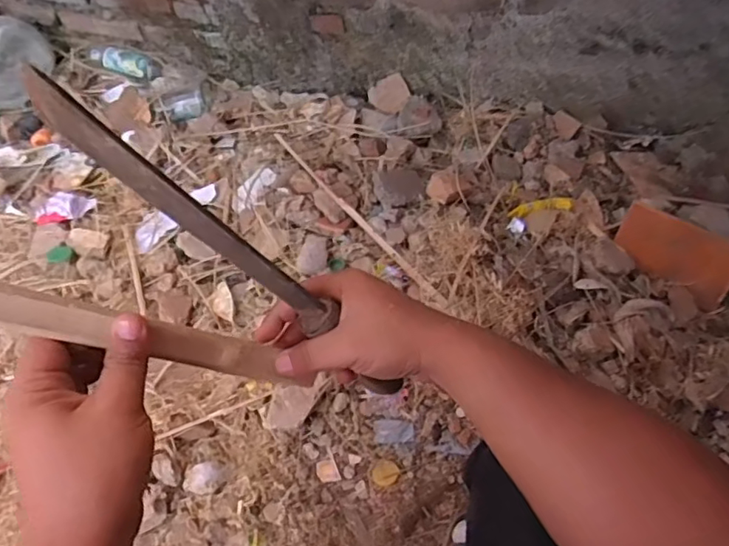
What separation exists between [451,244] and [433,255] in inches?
1.43

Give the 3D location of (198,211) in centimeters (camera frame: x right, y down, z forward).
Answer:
(-9.7, -3.7, 34.1)

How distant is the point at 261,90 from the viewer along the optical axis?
1.336m

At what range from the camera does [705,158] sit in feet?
3.667

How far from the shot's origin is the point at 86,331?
0.343 m

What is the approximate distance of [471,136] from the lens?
3.816 feet

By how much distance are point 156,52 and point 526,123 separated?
877 millimetres

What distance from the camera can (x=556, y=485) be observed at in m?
0.341

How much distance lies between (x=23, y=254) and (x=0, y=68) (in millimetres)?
527

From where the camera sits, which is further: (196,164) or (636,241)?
(196,164)

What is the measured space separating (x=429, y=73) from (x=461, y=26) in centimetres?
12.6

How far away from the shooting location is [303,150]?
1171 millimetres

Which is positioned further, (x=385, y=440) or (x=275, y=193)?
(x=275, y=193)

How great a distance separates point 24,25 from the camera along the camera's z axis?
137.9cm

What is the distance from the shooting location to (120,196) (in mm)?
1186

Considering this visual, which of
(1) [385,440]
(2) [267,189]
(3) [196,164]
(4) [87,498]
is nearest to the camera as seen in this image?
(4) [87,498]

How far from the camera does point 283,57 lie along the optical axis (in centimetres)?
126.3

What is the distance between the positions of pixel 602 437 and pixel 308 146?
3.164 feet

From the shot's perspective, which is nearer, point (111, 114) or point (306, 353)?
point (306, 353)

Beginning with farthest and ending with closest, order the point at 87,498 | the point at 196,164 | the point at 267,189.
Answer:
the point at 196,164
the point at 267,189
the point at 87,498

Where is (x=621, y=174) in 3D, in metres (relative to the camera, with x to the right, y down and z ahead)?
(0.540, -0.208, 1.122)

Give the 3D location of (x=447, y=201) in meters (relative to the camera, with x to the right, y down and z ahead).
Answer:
(0.158, -0.136, 1.040)

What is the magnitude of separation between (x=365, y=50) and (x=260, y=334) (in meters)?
0.956
